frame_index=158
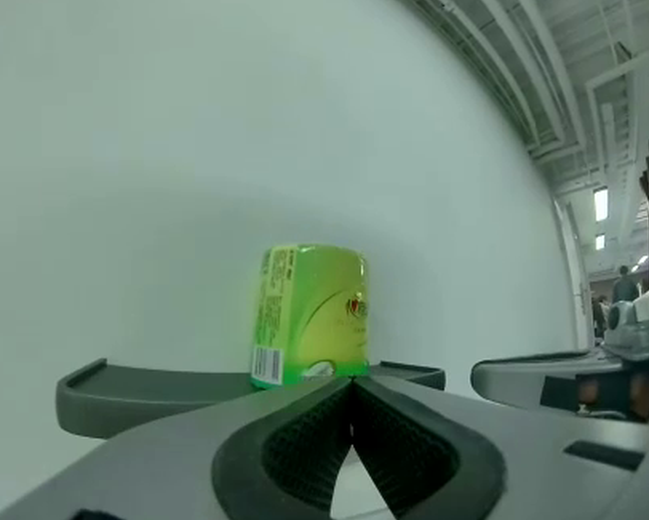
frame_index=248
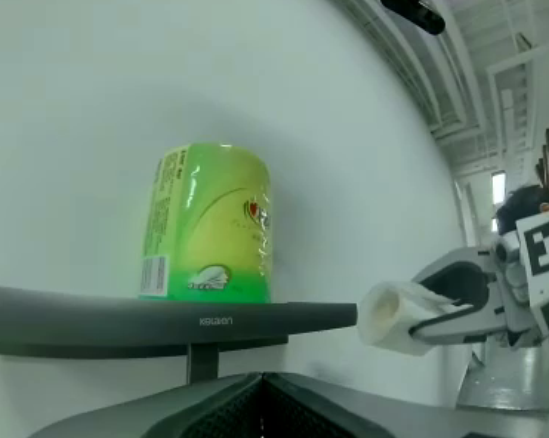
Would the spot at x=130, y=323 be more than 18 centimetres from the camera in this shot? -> No
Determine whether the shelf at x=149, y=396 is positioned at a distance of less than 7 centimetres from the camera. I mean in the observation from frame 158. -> No
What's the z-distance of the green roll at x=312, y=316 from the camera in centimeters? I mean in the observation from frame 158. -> Estimated at 16.1 centimetres.
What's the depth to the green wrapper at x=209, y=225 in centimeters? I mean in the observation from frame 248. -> Roughly 12.2 centimetres from the viewpoint.
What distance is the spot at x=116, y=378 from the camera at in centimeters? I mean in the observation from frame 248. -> I'd estimate 11.8 centimetres.
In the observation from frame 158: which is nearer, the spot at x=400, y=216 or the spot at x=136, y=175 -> Looks like the spot at x=136, y=175.
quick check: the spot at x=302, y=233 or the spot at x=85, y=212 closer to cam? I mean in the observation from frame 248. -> The spot at x=85, y=212, it seems.
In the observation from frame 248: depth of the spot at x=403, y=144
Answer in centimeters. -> It's roughly 84.3 centimetres from the lens.
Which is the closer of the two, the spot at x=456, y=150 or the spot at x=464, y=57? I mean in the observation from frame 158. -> The nearer one is the spot at x=456, y=150.
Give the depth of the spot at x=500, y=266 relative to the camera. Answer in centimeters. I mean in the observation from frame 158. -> Estimated at 56.4 centimetres.
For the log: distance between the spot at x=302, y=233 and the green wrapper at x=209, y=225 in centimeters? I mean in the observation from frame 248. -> 19.1 centimetres
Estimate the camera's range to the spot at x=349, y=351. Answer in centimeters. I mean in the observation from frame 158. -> I'd estimate 16.5 centimetres.
